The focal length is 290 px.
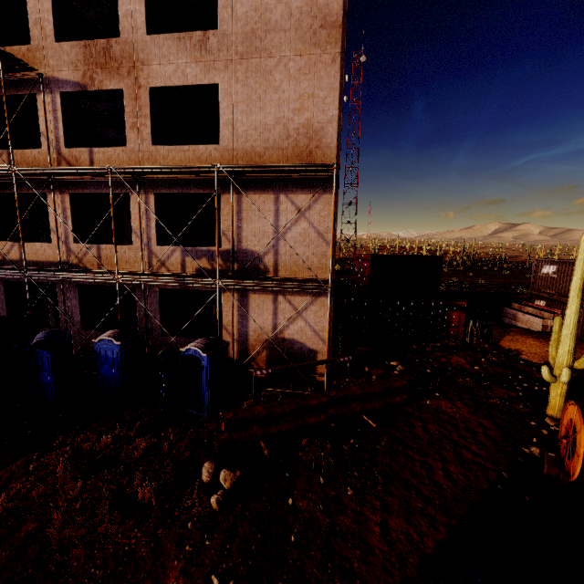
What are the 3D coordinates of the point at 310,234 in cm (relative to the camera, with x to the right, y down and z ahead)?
(74, -228, 1149)

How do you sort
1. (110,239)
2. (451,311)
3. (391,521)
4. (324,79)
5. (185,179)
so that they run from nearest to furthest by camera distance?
(391,521), (324,79), (185,179), (451,311), (110,239)

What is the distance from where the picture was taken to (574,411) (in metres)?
7.05

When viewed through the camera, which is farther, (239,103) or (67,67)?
(67,67)

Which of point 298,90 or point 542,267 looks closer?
point 298,90

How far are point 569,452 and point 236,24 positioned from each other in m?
16.8

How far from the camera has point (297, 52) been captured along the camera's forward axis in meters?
10.6

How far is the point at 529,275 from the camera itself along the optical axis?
259 ft

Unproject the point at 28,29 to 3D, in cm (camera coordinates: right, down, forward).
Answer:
(-1341, -1336, 1488)

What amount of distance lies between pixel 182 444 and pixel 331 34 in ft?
47.0

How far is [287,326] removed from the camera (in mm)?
12211

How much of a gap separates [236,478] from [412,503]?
13.4 feet

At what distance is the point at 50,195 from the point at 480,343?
77.6ft

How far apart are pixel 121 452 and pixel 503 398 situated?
13.1 meters

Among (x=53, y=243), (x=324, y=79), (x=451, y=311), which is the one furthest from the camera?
(x=451, y=311)

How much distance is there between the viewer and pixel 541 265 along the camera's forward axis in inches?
836

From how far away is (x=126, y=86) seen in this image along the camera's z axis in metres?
11.6

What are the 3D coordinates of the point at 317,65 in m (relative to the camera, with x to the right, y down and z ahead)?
(0.91, -8.19, 10.55)

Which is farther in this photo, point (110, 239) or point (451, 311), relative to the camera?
point (110, 239)

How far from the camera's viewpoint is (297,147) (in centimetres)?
1107

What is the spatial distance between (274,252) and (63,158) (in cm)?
998

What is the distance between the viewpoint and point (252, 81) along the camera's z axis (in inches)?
431

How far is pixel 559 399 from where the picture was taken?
32.6 ft
